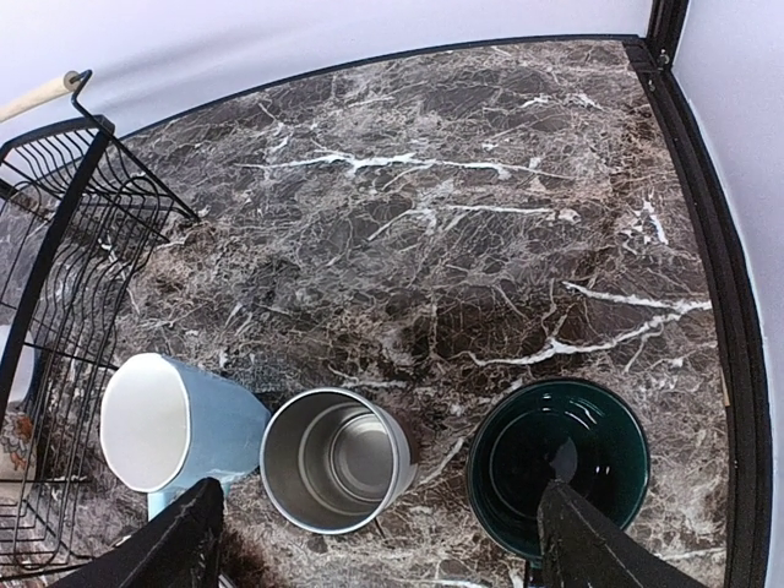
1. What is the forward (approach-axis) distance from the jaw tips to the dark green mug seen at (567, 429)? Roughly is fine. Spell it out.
Eleven centimetres
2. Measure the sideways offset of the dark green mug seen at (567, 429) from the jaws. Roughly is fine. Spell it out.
Right: eleven centimetres
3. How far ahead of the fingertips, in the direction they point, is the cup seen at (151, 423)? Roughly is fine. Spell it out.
Twelve centimetres
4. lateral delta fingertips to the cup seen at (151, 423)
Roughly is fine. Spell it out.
Left: fifteen centimetres
